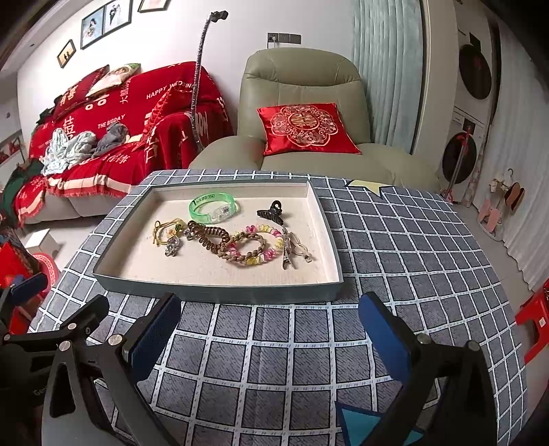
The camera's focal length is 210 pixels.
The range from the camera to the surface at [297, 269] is 24 cm.
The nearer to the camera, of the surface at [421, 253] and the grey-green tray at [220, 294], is the grey-green tray at [220, 294].
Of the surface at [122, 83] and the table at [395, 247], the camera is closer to the table at [395, 247].
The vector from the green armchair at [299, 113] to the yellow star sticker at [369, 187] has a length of 66 cm.
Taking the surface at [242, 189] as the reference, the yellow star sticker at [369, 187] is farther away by 6 cm.
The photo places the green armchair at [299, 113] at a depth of 87 cm.
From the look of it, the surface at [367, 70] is 97 cm from the camera.
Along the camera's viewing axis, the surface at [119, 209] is 34 cm out.
